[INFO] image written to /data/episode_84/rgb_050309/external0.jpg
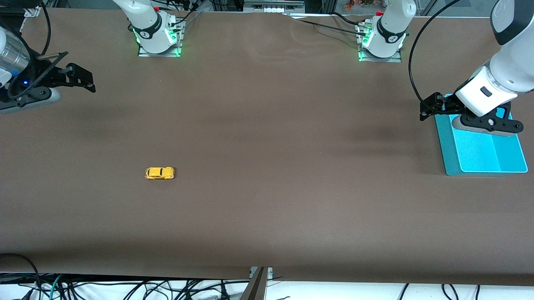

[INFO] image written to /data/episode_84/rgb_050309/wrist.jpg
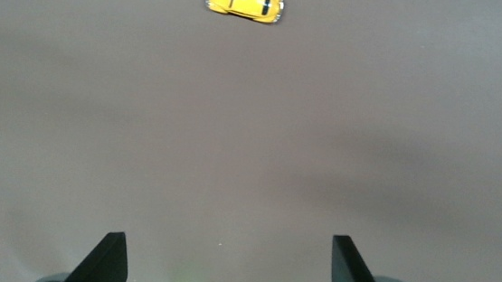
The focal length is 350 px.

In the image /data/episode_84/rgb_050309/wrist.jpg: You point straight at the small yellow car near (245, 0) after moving 0.0 in to the right and 7.2 in up.
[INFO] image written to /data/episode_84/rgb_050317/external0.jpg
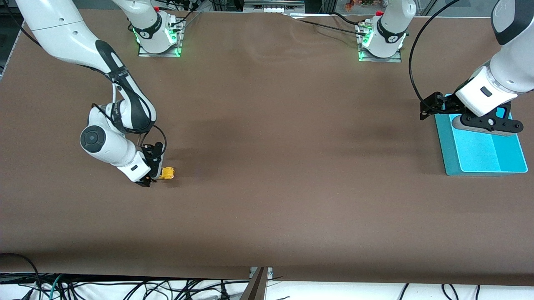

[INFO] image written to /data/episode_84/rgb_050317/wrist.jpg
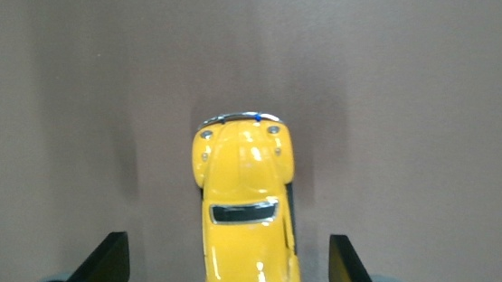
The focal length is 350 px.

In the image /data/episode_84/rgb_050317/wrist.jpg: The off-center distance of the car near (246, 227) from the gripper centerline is 0.3 in to the right.
